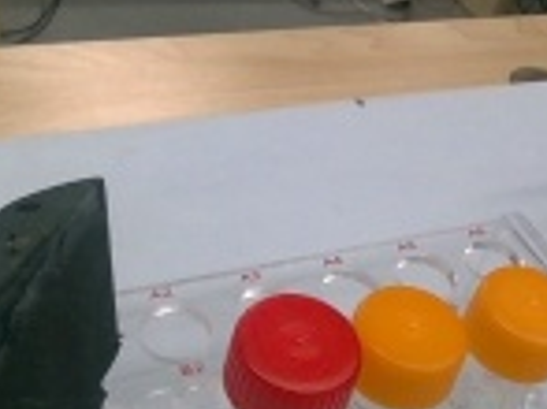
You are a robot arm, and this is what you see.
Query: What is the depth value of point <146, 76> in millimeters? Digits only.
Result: 433
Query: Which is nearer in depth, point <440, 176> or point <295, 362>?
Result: point <295, 362>
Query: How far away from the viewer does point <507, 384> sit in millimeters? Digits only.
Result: 149
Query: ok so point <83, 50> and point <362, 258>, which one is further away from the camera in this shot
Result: point <83, 50>
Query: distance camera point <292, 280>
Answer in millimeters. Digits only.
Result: 214
